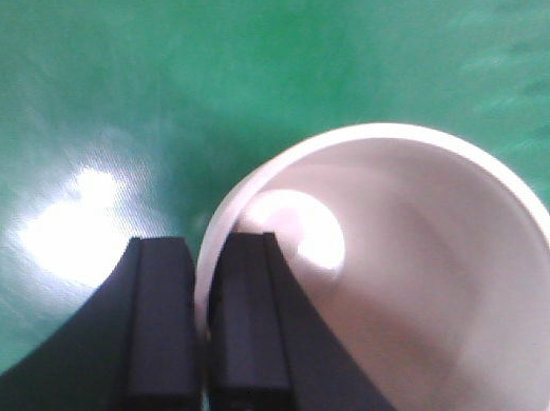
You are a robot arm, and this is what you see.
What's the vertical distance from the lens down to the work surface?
230 mm
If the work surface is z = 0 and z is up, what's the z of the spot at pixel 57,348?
151 mm
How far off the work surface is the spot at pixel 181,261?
130 mm
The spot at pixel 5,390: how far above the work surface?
161 mm
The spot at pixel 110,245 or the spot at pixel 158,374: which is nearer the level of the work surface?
the spot at pixel 110,245
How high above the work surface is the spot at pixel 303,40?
0 mm
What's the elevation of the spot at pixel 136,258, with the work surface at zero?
129 mm
